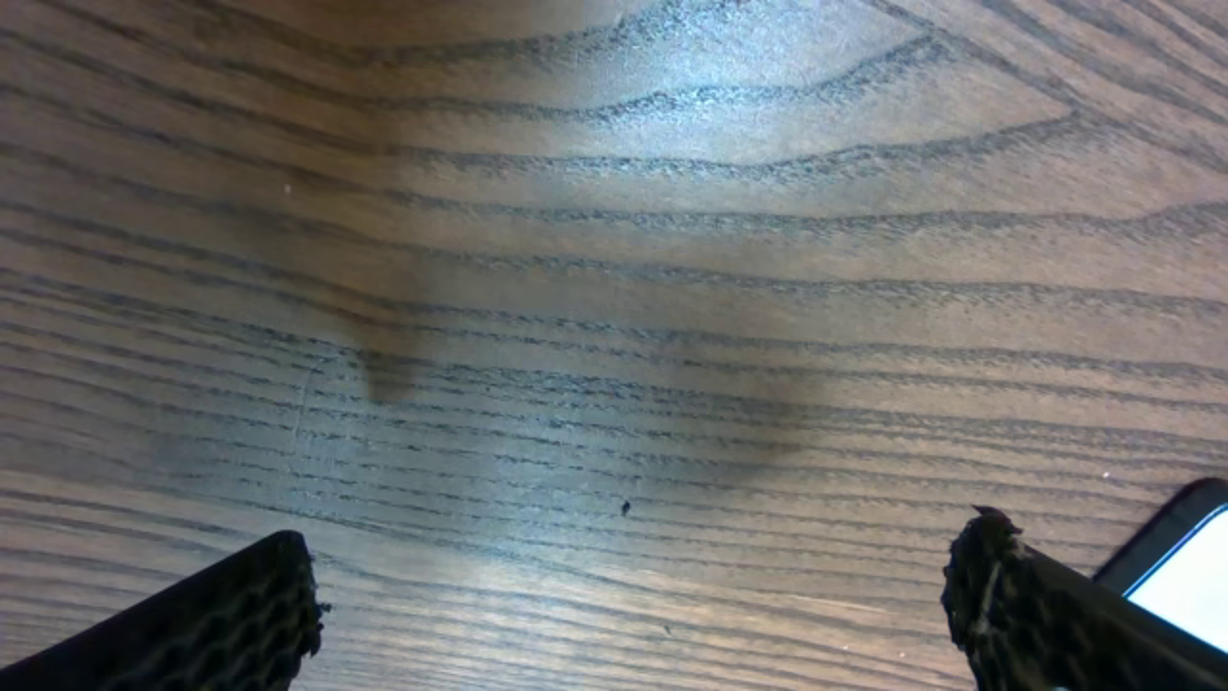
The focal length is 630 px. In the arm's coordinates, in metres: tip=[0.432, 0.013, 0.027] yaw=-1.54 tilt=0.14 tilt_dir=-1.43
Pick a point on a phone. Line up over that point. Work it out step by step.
Phone: at (1165, 569)
Spot straight below the gripper: (587, 443)
Error right in the picture ~ 0.148 m
Error up in the picture ~ -0.047 m
Picture right, in the arm's axes = (cos(yaw), sin(yaw)) = (cos(-1.54), sin(-1.54)) = (0.031, -1.000)
Picture up, in the arm's axes = (-sin(yaw), cos(yaw)) = (1.000, 0.031)
Move = error right * picture right + error up * picture up = 0.148 * (0.031, -1.000) + (-0.047) * (1.000, 0.031) = (-0.042, -0.149) m
New position = tip + move = (0.432, 0.013) + (-0.042, -0.149) = (0.390, -0.136) m
Length of the move = sqrt((-0.042)**2 + (-0.149)**2) = 0.155 m
Lined up to begin with (within 0.02 m)? 0.155 >= 0.02, so no
